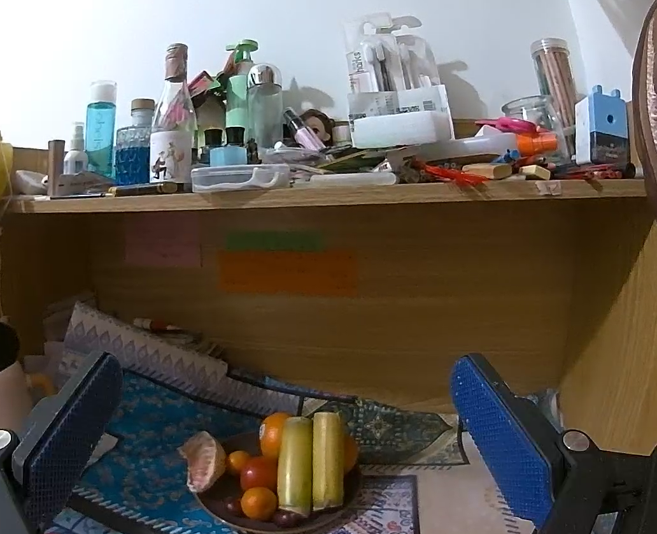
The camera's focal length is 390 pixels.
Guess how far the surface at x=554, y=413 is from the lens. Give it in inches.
18.2 inches
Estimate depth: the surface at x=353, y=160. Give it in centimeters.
32.9 centimeters
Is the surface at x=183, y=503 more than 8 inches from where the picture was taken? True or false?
true
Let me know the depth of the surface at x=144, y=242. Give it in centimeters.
58.6 centimeters
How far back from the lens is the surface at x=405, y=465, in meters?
0.454 meters
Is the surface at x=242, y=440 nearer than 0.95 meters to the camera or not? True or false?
true
